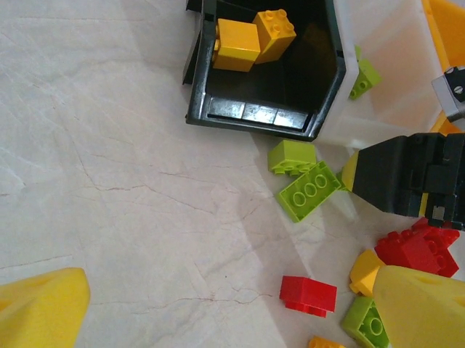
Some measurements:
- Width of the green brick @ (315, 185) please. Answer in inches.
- I'd put it at 1.2 inches.
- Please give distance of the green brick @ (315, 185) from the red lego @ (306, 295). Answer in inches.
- Approximately 4.0 inches.
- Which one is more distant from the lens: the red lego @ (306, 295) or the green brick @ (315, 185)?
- The green brick is the more distant one.
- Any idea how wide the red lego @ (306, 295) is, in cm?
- Approximately 2.5 centimeters.
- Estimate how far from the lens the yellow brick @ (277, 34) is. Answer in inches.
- The camera is 10.6 inches from the yellow brick @ (277, 34).
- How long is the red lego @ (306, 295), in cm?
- 4.2 centimeters or so.
